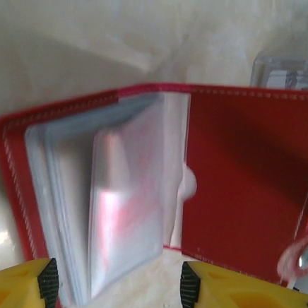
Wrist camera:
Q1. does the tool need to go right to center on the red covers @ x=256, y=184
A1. yes

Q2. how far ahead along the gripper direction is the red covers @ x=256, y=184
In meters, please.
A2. 0.043

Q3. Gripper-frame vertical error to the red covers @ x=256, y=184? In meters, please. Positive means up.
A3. 0.011

